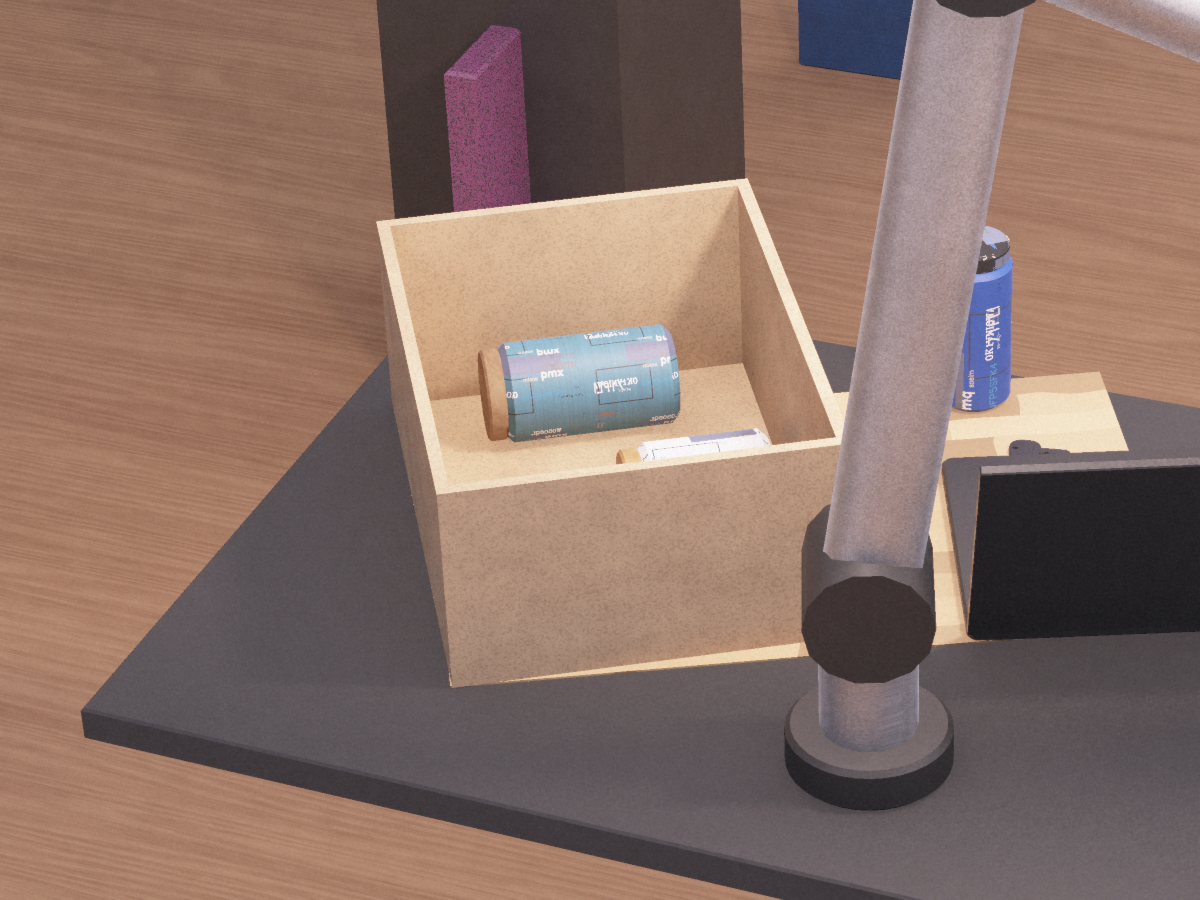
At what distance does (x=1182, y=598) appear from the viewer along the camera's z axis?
2754 millimetres

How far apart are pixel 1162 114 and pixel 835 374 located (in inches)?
83.04

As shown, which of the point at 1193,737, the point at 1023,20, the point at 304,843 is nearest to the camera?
the point at 1193,737

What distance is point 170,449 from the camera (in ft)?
14.828

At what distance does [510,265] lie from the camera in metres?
3.044

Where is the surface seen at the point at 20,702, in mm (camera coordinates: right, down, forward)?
(-627, 273, 4107)

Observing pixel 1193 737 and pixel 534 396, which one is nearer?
pixel 1193 737

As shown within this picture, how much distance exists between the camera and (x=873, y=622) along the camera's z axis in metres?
2.556

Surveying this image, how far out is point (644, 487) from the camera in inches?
106.55

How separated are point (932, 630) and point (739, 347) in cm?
60.9

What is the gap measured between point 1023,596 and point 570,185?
65.83 inches

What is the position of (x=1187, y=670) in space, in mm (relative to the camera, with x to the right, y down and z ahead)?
(426, 160, 2755)

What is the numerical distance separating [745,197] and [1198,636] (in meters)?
0.522

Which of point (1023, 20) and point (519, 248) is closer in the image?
point (519, 248)

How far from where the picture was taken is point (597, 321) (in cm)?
308.5

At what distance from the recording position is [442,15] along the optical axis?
14.034 feet

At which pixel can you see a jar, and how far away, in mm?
(579, 384), 2996 mm

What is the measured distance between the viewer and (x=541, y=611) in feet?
9.023
